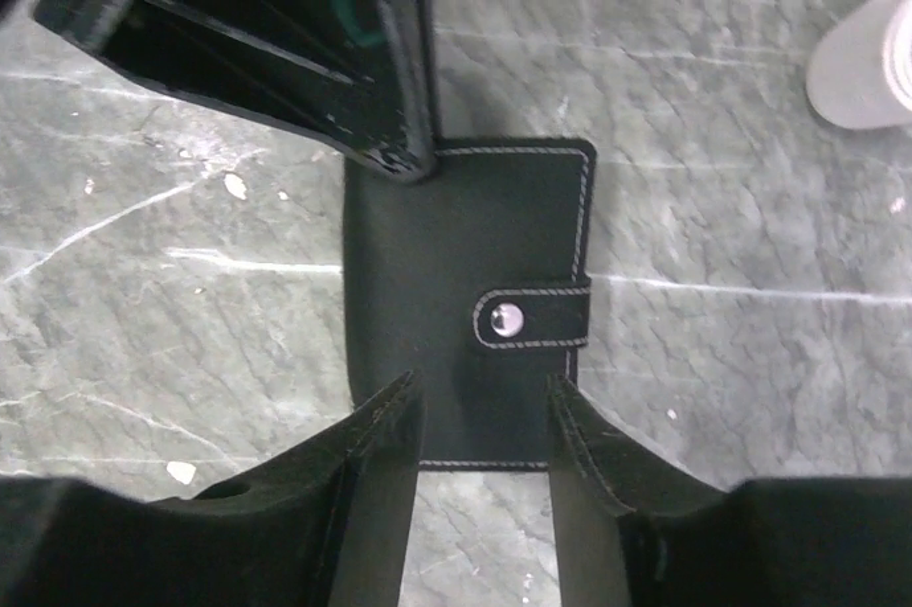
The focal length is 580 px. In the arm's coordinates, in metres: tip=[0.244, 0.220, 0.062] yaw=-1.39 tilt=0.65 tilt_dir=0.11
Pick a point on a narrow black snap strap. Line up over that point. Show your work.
Narrow black snap strap: at (530, 316)
Going straight down, the gripper lands at: (481, 357)
Error right in the image ≈ 0.016 m
Error up in the image ≈ 0.013 m
Image right, in the arm's axes = (cos(yaw), sin(yaw)) = (cos(-1.39), sin(-1.39)) = (0.180, -0.984)
Image up, in the arm's axes = (-sin(yaw), cos(yaw)) = (0.984, 0.180)
Move = error right × image right + error up × image up = 0.016 × (0.180, -0.984) + 0.013 × (0.984, 0.180) = (0.016, -0.013) m
Goal = tip + move = (0.244, 0.220) + (0.016, -0.013) = (0.260, 0.207) m
Distance to move = √(0.016² + (-0.013)²) = 0.021 m
Lined up before moving (within 0.02 m)? 0.021 ≥ 0.02, so no
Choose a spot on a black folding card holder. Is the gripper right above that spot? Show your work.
Black folding card holder: at (463, 243)
Going straight down, the gripper lands at: (481, 357)
Error right in the image ≈ -0.004 m
Error up in the image ≈ 0.034 m
Image right, in the arm's axes = (cos(yaw), sin(yaw)) = (cos(-1.39), sin(-1.39)) = (0.180, -0.984)
Image up, in the arm's axes = (-sin(yaw), cos(yaw)) = (0.984, 0.180)
Move = error right × image right + error up × image up = -0.004 × (0.180, -0.984) + 0.034 × (0.984, 0.180) = (0.033, 0.010) m
Goal = tip + move = (0.244, 0.220) + (0.033, 0.010) = (0.277, 0.230) m
Distance to move = √(0.033² + 0.010²) = 0.034 m
Lined up (within 0.02 m)? 0.034 ≥ 0.02, so no
